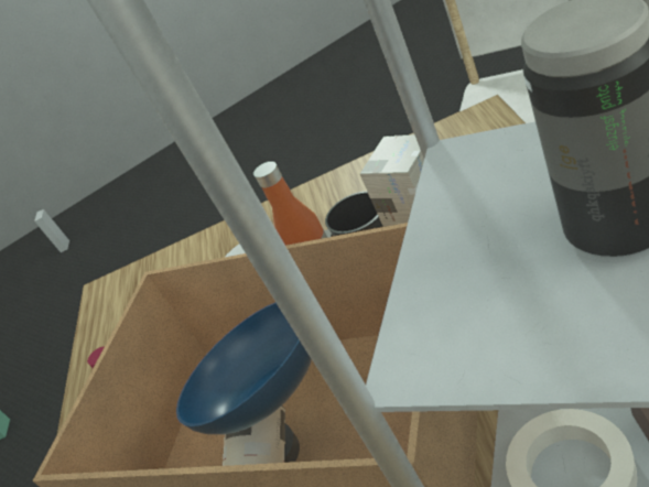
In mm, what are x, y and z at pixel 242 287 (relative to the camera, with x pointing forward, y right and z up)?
(889, -104, -55)

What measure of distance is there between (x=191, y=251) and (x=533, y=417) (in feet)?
2.334

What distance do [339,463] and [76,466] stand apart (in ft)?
1.096

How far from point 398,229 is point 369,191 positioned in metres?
0.107

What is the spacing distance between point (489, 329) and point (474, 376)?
0.037 meters

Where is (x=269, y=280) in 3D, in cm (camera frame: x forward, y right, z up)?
(36.0, -2.8, -1.9)

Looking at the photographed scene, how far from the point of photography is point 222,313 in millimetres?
933

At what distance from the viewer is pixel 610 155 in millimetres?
391

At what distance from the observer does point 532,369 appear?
1.337 feet

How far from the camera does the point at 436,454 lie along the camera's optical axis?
0.600 m

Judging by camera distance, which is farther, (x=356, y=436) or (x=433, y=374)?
(x=356, y=436)

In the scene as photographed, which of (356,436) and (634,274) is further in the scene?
(356,436)

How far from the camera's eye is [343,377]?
407mm

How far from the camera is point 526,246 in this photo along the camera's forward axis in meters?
0.486

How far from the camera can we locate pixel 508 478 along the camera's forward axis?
68.1cm

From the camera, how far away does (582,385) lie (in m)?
0.387

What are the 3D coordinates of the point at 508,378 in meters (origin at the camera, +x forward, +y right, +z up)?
(0.410, 0.108, -0.079)

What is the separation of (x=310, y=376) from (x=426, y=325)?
45.1 cm

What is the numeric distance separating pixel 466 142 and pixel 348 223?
0.445 m

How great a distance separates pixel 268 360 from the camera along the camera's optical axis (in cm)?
78.6
